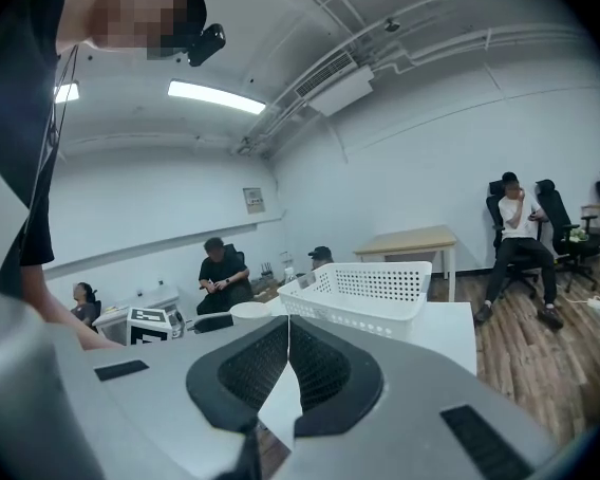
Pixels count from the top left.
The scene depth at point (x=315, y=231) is 3.2 m.
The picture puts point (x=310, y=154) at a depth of 2.9 m.
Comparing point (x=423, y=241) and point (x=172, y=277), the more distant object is point (x=172, y=277).
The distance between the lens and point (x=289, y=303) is 0.4 m.
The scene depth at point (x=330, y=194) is 2.8 m.
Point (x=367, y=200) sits 2.4 m from the camera.
